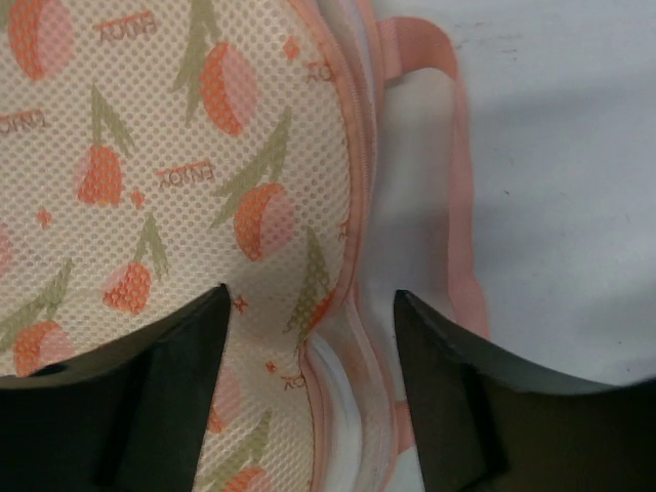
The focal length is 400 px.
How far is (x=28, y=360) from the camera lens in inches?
6.28

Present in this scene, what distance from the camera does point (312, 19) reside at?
0.131 metres

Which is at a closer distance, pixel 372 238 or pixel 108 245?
pixel 108 245

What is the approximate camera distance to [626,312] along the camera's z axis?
0.625 feet

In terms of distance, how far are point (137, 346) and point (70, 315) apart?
0.304ft

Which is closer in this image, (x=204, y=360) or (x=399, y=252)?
(x=204, y=360)

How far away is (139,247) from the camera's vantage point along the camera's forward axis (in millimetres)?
155

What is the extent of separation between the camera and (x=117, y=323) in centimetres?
15.9

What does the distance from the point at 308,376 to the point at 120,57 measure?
14.1cm

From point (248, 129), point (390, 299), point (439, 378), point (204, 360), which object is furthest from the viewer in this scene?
point (390, 299)

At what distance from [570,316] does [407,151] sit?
113 millimetres

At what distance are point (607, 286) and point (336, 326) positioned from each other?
130 mm

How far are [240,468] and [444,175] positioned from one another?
15.2 centimetres

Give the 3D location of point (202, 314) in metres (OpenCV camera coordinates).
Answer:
(-0.036, 0.019, 0.118)

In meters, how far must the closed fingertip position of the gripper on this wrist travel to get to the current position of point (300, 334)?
0.023

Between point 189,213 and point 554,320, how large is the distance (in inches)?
6.82

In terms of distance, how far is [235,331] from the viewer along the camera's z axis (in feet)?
0.530

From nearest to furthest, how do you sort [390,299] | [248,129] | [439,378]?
[439,378]
[248,129]
[390,299]

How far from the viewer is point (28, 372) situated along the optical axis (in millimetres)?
160

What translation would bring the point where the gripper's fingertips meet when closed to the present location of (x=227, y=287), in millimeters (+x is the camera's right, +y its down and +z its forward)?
(-31, -3, 1)

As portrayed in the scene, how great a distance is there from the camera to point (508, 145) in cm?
17.4

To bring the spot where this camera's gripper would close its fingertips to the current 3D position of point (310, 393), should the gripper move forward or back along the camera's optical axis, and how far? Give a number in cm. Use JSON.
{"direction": "forward", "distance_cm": 2.1}

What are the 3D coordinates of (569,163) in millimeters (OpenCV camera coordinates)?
(107, -38, 175)

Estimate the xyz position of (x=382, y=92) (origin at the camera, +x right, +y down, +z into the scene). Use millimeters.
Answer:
(23, -64, 163)

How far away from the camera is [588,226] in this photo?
181 mm

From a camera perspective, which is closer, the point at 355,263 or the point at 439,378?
the point at 439,378

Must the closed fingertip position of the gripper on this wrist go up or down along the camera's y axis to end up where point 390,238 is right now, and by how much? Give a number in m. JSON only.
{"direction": "up", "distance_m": 0.022}
